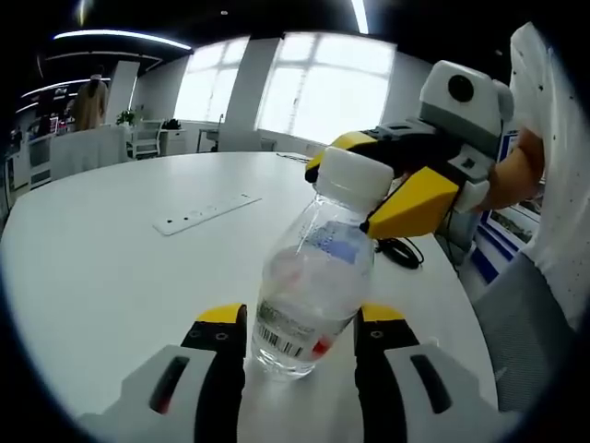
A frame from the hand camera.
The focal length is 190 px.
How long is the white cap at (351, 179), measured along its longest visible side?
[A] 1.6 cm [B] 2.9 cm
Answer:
B
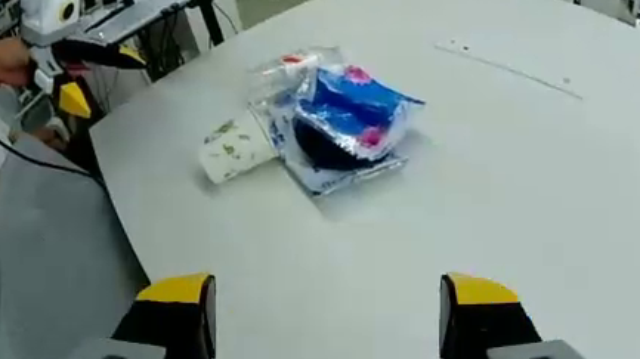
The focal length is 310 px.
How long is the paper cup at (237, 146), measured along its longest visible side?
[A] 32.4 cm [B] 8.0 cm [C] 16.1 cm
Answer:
B
